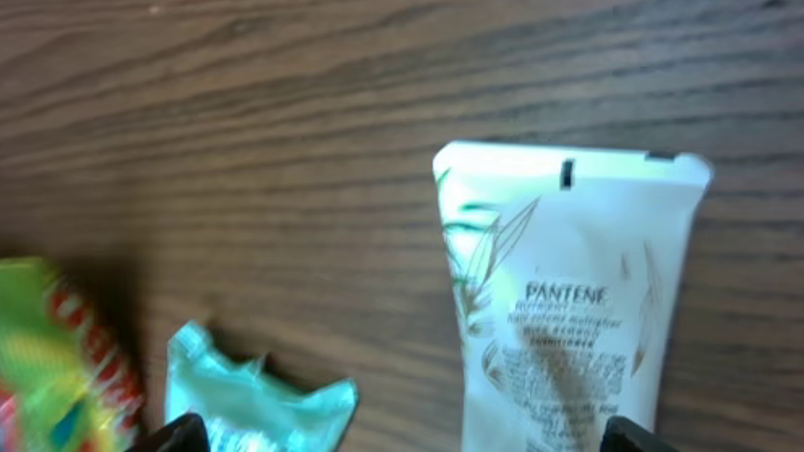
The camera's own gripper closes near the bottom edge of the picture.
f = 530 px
The TCP reaches the white Pantene tube after a tool-frame translation of 4 centimetres to the right, 2 centimetres up and 6 centimetres forward.
To be in line with the green snack packet near 277,426, the fingertips should slide 5 centimetres to the left.
Depth-wise, along the approach, the green snack packet near 277,426 lies in front of the fingers by 8 centimetres.
